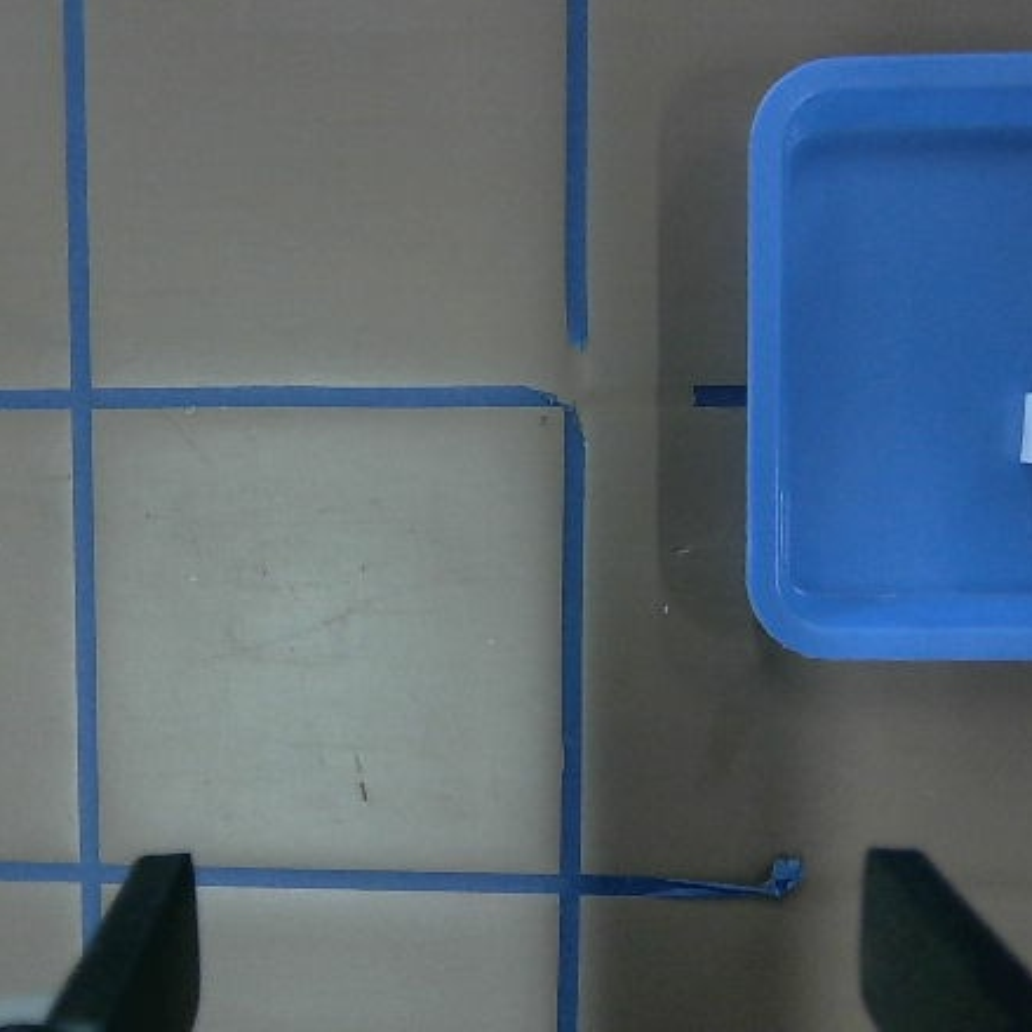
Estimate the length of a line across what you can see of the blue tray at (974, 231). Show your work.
True size: about 26.4 cm
Edges: (972, 57), (972, 657)
Size in pixels = 657 - 57 = 600 px
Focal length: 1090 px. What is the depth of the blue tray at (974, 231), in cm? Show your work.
Distance from the camera = focal length * true size / size in pixels = 1090 * 26.4 / 600 = 48.0 cm
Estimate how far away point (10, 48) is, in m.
0.530
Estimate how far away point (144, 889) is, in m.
0.132
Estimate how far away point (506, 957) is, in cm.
54.3
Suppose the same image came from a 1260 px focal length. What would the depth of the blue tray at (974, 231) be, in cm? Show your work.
Distance from the camera = focal length * true size / size in pixels = 1260 * 26.4 / 600 = 55.4 cm
